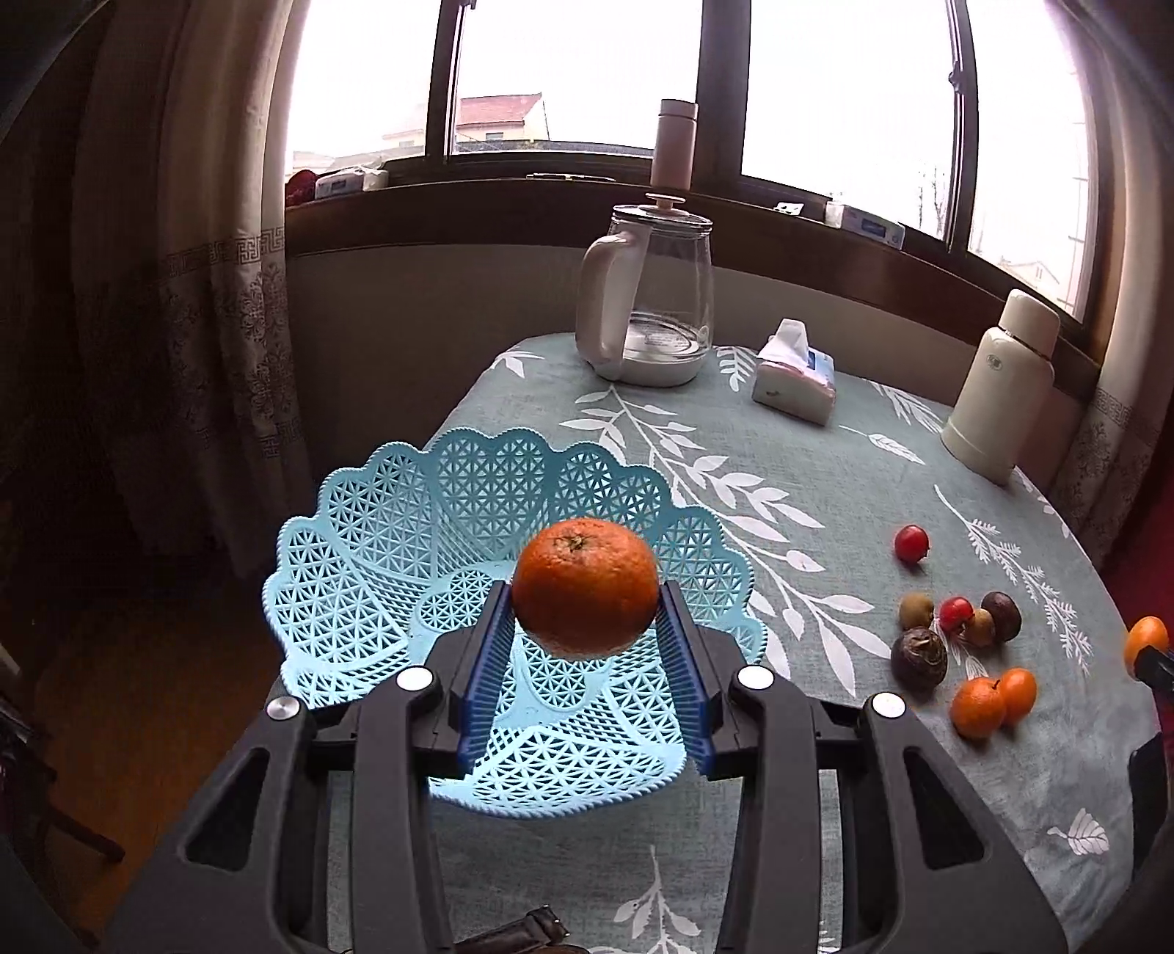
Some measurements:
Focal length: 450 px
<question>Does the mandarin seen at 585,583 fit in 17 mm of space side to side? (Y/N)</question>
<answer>N.</answer>
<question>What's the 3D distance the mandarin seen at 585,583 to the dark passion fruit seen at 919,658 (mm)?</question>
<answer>228 mm.</answer>
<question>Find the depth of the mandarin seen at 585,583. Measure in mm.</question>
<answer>104 mm.</answer>
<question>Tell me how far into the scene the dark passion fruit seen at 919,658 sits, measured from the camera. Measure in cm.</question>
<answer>19.4 cm.</answer>
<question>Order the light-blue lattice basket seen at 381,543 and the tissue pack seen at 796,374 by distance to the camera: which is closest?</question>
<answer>The light-blue lattice basket.</answer>
